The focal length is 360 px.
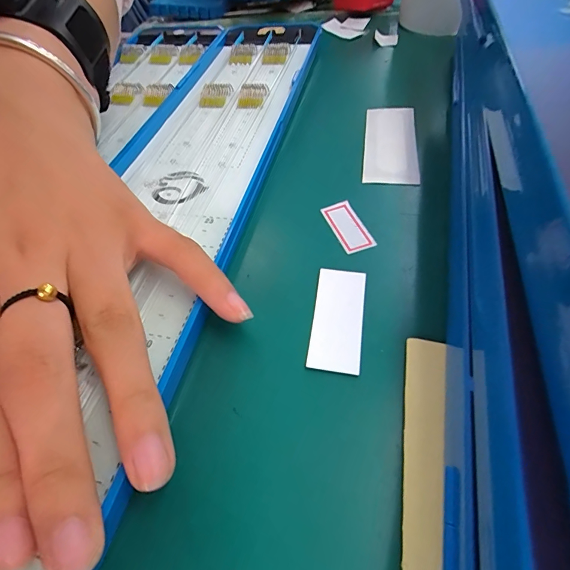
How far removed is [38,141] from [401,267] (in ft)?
0.533

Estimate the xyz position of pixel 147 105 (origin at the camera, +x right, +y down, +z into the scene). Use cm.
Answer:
(-10.3, -13.4, 27.3)

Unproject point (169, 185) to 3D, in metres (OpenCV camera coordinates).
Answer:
(-0.065, -0.056, 0.205)

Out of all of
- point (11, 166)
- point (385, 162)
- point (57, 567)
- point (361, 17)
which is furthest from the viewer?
point (361, 17)

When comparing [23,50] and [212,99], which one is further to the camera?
[212,99]

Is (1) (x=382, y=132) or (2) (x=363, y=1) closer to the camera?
(1) (x=382, y=132)

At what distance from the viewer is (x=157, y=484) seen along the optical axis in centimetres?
10.0

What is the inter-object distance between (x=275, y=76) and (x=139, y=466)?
0.284 m

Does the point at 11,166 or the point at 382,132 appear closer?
the point at 11,166

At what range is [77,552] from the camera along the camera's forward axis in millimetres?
90

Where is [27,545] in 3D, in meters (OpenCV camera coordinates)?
(-0.067, 0.068, 0.094)

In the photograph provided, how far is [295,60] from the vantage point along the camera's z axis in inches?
11.79

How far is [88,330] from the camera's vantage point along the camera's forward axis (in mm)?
117

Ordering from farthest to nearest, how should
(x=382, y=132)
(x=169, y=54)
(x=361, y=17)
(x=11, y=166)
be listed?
1. (x=361, y=17)
2. (x=169, y=54)
3. (x=382, y=132)
4. (x=11, y=166)

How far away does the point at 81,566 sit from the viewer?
3.51 inches

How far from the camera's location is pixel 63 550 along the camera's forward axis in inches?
3.53

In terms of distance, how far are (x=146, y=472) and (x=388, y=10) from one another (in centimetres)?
45.9

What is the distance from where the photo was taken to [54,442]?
0.319ft

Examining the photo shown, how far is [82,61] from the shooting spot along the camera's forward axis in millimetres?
195

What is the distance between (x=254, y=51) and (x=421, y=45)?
14.6cm

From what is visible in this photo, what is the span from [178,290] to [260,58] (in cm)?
24.6

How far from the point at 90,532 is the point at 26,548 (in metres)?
0.018

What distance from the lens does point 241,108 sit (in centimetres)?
25.9
